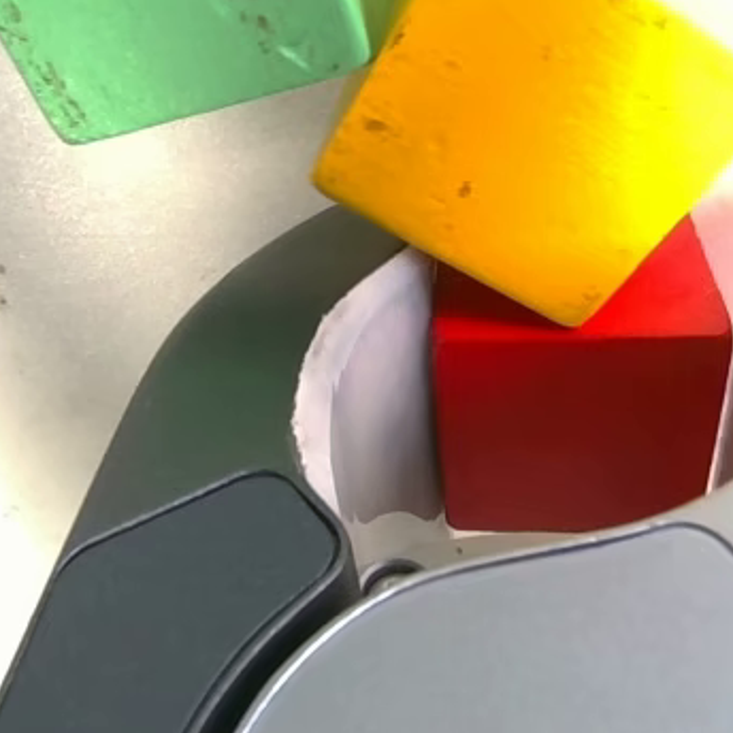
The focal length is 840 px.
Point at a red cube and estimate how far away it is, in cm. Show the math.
Pixel: (582, 401)
Edges: (435, 415), (729, 357)
Size in pixels = √((729 − 435)² + (415 − 357)²) = 300 px
Real size ≈ 4.0 cm
Depth = focal length × real size / size in pixels = 840 × 4.0 / 300 = 11.2 cm
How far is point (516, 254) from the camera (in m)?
0.10
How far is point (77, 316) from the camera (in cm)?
16.6
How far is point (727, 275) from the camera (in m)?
0.15
